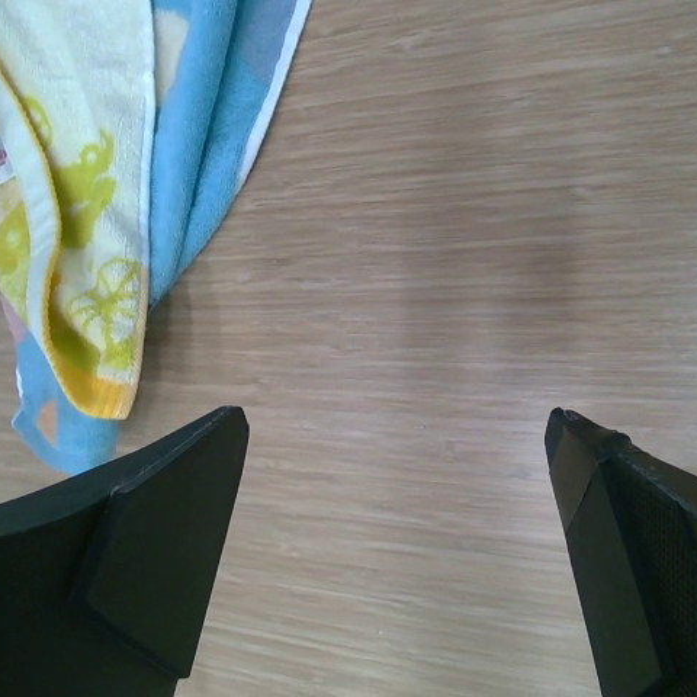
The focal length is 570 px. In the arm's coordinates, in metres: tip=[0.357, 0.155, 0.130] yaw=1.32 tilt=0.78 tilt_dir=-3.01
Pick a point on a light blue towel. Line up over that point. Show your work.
Light blue towel: at (233, 47)
Spot straight below the gripper: (485, 349)
Offset right in the picture ≈ -0.120 m
Offset up in the picture ≈ 0.137 m
Picture right, in the arm's axes = (cos(yaw), sin(yaw)) = (cos(1.32), sin(1.32)) = (0.248, 0.969)
Picture up, in the arm's axes = (-sin(yaw), cos(yaw)) = (-0.969, 0.248)
Move = offset right · picture right + offset up · picture up = -0.120 · (0.248, 0.969) + 0.137 · (-0.969, 0.248) = (-0.163, -0.082) m
Goal = tip + move = (0.357, 0.155) + (-0.163, -0.082) = (0.194, 0.073) m
Length of the move = √((-0.163)² + (-0.082)²) = 0.182 m
Lined up already (within 0.02 m)? 0.182 ≥ 0.02, so no
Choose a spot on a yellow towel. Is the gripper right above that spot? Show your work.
Yellow towel: at (45, 80)
Spot straight below the gripper: (485, 349)
Offset right in the picture ≈ -0.237 m
Offset up in the picture ≈ 0.132 m
Picture right, in the arm's axes = (cos(yaw), sin(yaw)) = (cos(1.32), sin(1.32)) = (0.248, 0.969)
Picture up, in the arm's axes = (-sin(yaw), cos(yaw)) = (-0.969, 0.248)
Move = offset right · picture right + offset up · picture up = -0.237 · (0.248, 0.969) + 0.132 · (-0.969, 0.248) = (-0.187, -0.197) m
Goal = tip + move = (0.357, 0.155) + (-0.187, -0.197) = (0.170, -0.042) m
Length of the move = √((-0.187)² + (-0.197)²) = 0.272 m
Lined up (within 0.02 m)? 0.272 ≥ 0.02, so no
